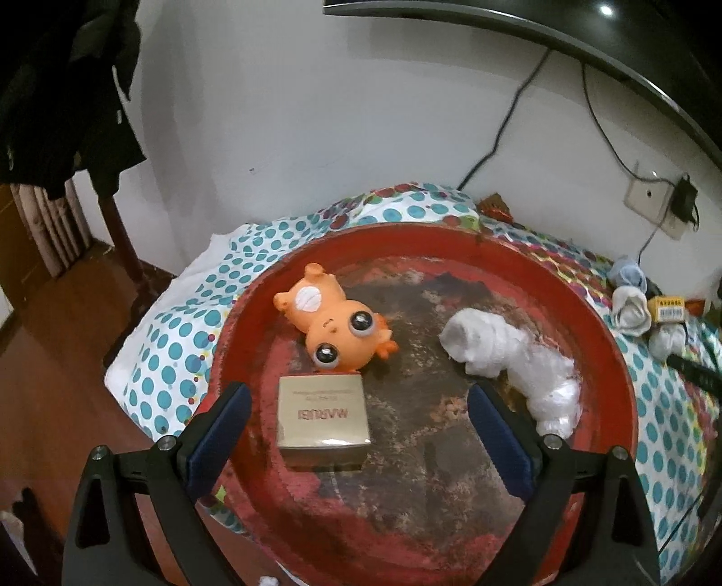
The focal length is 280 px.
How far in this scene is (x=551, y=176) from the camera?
0.325 metres

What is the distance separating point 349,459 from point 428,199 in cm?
33.6

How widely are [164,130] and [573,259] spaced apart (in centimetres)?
101.1

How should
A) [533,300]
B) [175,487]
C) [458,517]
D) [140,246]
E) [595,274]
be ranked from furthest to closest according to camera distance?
[140,246]
[595,274]
[533,300]
[458,517]
[175,487]

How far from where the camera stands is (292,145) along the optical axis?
1.535ft

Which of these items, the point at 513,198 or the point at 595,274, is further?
the point at 513,198

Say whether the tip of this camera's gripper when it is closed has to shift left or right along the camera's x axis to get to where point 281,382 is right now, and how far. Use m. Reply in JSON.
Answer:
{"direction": "left", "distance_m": 0.039}

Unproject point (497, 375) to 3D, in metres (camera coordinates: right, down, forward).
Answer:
(0.101, 0.051, 0.181)

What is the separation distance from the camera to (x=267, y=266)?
49.9cm

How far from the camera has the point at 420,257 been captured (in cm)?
29.5

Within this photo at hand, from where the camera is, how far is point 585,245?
361 mm

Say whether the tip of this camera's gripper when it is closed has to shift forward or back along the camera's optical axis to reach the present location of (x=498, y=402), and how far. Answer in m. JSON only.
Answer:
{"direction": "back", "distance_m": 0.043}

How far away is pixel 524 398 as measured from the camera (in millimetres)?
176

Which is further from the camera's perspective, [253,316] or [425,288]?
[425,288]

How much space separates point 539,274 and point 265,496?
301mm

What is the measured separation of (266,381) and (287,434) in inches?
2.96

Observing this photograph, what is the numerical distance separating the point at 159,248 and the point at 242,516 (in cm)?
121.5

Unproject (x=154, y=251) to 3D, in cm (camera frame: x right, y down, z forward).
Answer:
(-92.1, -24.4, 98.0)

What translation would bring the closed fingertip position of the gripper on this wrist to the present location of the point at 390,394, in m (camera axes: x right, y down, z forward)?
(0.021, 0.025, 0.051)

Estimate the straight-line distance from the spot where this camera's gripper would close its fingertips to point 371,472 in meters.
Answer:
0.064

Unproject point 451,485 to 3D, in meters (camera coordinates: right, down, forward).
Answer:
(0.054, 0.107, 0.135)

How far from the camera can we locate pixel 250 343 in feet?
0.619

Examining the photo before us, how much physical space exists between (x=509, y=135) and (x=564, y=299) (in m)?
0.269

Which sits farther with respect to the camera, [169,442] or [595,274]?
[595,274]

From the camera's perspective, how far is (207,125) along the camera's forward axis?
0.489 meters

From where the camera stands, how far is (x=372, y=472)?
142 millimetres

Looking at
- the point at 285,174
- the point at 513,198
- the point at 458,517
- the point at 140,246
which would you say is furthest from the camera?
the point at 140,246
